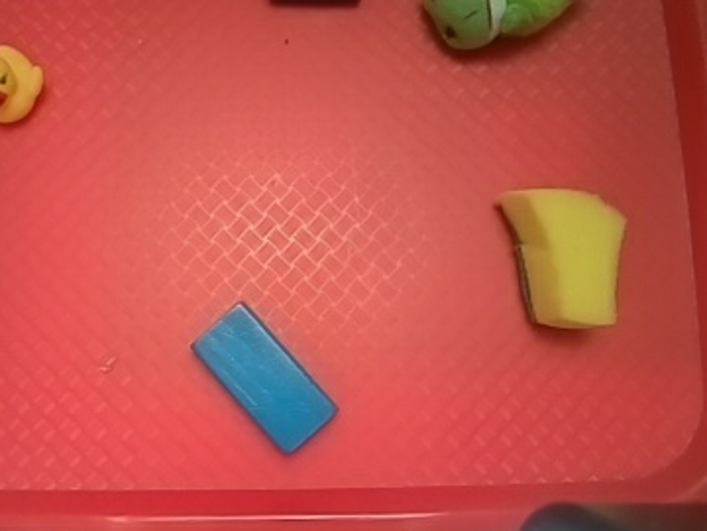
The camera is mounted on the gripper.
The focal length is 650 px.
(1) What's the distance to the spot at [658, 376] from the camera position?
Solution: 304 mm
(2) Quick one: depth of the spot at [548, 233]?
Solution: 276 mm
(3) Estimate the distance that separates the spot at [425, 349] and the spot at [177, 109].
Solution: 156 mm
